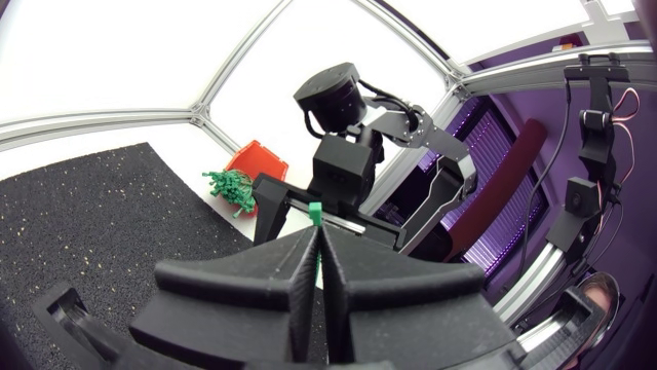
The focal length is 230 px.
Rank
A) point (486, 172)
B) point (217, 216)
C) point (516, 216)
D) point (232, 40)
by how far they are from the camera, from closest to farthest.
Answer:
1. point (217, 216)
2. point (232, 40)
3. point (486, 172)
4. point (516, 216)

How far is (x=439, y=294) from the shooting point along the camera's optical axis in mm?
37

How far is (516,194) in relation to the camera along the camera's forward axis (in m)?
2.576

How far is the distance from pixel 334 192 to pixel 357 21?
0.786 meters

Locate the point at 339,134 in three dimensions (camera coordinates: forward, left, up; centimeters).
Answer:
(24.5, -2.2, 3.6)

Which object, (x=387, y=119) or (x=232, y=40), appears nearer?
(x=387, y=119)

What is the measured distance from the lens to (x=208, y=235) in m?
0.406

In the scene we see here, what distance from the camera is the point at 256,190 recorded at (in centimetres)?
23.6

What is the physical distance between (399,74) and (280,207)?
2.433 feet

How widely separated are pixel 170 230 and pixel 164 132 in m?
0.394

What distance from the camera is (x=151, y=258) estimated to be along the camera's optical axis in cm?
26.6

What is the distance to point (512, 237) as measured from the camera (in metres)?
2.720

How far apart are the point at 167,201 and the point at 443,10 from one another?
850 millimetres

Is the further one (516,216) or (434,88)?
(516,216)

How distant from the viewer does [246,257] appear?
0.056 m

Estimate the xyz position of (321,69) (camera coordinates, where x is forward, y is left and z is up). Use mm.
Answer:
(784, -11, 352)

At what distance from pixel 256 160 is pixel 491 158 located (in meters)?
2.975

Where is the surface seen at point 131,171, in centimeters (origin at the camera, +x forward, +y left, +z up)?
(36.2, 38.0, -0.7)

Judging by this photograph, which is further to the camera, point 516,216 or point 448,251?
point 516,216

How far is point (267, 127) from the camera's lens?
2.751 feet

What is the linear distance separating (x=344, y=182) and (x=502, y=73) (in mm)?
619

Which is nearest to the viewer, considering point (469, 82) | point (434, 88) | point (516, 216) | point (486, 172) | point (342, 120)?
point (342, 120)

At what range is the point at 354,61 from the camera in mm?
772
